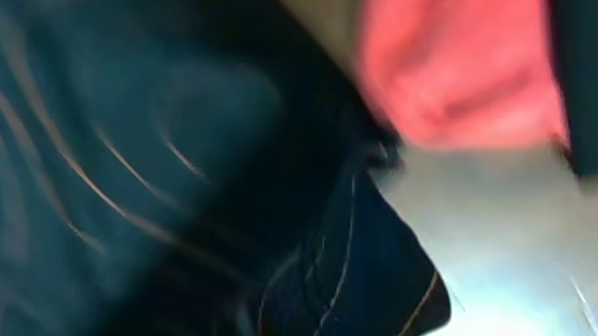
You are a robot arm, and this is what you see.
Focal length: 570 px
- depth of the point at x=429, y=32: 173 millimeters
- greater camera distance (the point at x=532, y=298, the point at x=584, y=73): The point at x=532, y=298
- the point at x=182, y=230 depth: 195 millimeters
- distance from the point at x=454, y=185 to the point at x=182, y=230: 94 millimeters
- the point at x=241, y=235 z distance from camera: 192 millimeters
- the point at x=93, y=60 camera depth: 191 millimeters
